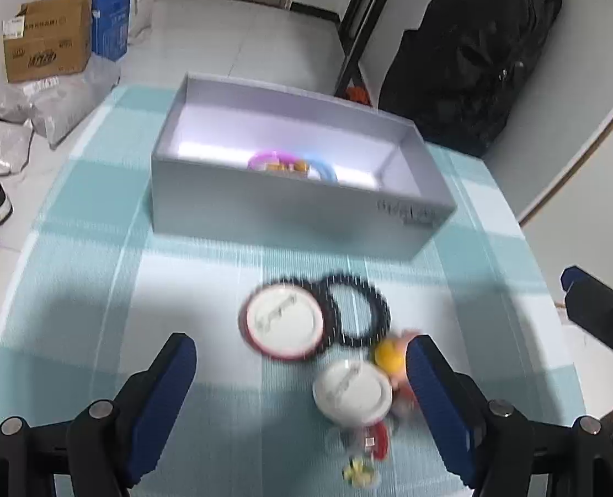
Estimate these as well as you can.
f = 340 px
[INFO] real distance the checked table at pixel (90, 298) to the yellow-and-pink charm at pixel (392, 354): 6.6 inches
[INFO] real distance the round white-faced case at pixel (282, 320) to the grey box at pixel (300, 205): 2.5 inches
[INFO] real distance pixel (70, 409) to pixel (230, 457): 3.2 inches
